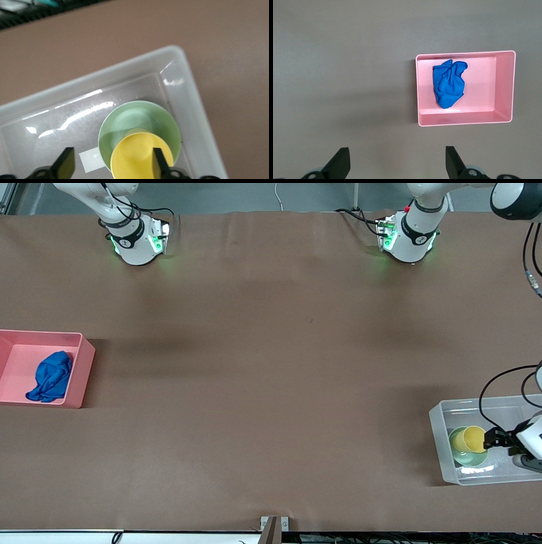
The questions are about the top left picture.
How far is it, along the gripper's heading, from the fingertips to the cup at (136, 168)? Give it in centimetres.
It's 8.3 centimetres.

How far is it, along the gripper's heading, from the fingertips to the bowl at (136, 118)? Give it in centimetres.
It's 13.7 centimetres.

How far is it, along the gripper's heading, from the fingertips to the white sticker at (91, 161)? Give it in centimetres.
It's 12.9 centimetres.

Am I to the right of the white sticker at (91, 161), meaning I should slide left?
yes

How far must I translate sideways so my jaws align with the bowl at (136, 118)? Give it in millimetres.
Roughly 31 millimetres to the right for the bowl at (136, 118).

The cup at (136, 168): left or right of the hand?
Right, as far as I can tell.

